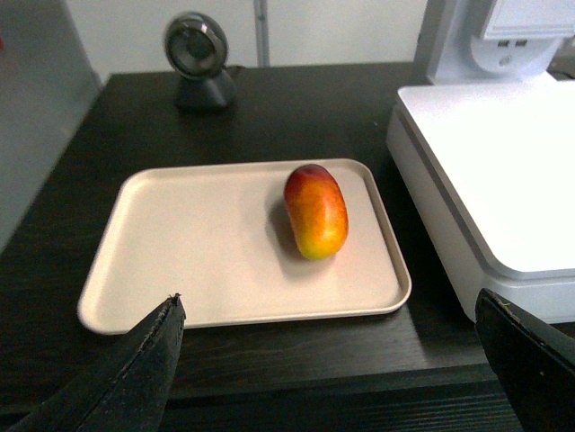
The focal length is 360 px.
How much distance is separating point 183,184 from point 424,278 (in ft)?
0.993

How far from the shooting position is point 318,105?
59.0cm

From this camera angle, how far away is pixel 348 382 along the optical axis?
0.949ft

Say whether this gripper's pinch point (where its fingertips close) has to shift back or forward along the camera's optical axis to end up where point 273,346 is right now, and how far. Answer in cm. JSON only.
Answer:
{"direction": "forward", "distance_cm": 20.5}

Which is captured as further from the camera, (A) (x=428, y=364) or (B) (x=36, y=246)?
(B) (x=36, y=246)

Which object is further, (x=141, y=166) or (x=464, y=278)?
(x=141, y=166)

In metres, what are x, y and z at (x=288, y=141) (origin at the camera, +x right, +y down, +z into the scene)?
(-0.012, -0.118, 0.517)

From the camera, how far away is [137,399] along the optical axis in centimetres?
7.7

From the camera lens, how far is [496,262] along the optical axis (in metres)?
0.258

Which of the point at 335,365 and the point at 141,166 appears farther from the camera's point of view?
the point at 141,166

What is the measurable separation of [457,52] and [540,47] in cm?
10.9

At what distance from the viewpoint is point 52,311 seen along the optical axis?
329 millimetres

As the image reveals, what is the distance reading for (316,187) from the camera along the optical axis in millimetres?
356

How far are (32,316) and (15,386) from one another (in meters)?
0.064

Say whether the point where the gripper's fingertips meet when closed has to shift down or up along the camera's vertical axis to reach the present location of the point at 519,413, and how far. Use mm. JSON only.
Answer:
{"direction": "down", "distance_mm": 22}

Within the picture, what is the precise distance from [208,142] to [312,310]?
1.008ft

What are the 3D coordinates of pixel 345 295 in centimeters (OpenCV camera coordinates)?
(4.5, 6.6, 33.5)

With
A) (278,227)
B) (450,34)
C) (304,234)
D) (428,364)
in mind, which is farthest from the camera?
(450,34)

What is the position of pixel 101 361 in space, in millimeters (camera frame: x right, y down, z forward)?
(-40, 28, 73)

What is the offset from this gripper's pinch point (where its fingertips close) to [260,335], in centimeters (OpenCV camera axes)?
(-4.1, 7.4, 21.3)

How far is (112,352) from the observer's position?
7.6 centimetres

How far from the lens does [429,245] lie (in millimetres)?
377

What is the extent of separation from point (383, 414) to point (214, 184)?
313mm

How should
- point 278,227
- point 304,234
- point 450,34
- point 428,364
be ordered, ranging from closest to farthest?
point 428,364
point 304,234
point 278,227
point 450,34

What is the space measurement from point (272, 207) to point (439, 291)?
0.198 meters

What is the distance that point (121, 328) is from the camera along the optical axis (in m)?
0.313

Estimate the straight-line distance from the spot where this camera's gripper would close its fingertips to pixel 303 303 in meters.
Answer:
0.235
